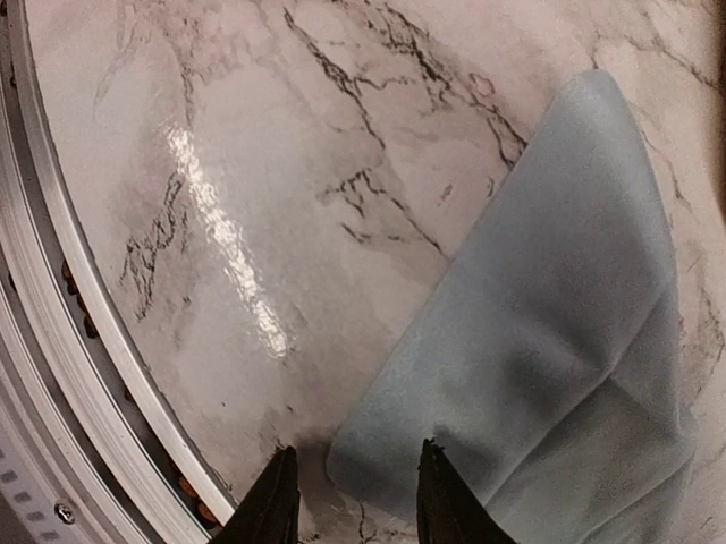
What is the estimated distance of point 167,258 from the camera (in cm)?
9.5

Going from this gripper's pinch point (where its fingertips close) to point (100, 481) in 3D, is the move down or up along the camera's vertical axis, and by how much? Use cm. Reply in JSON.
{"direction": "down", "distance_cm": 2.4}

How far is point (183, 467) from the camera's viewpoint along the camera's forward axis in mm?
102

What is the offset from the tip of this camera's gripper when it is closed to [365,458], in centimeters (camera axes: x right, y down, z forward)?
(0.2, -0.1, 0.4)

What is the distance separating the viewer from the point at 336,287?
9.4 cm

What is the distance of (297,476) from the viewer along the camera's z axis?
94 mm

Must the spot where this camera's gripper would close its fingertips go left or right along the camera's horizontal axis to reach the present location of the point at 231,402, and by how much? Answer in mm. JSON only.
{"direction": "left", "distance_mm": 34}

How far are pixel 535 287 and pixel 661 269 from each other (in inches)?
1.72

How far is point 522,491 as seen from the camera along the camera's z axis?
0.096 meters

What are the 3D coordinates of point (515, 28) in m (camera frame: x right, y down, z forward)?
(0.044, -0.066, 0.087)

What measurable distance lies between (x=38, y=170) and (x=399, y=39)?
11.8 centimetres

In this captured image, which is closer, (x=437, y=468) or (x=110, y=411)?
(x=437, y=468)

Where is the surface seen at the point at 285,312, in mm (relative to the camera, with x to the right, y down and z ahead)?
(-17, 10, 95)

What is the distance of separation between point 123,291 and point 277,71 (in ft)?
0.237

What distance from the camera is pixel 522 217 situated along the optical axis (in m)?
0.091

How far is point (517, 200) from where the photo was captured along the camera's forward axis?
0.090m

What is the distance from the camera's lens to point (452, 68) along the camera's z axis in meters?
0.088

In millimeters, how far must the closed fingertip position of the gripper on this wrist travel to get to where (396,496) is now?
17

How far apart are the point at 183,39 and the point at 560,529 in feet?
0.630

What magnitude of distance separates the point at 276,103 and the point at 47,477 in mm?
160

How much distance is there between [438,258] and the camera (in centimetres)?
9.2

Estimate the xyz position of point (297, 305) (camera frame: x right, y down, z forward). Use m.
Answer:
(-0.014, 0.009, 0.094)

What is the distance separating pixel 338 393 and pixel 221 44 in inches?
3.84
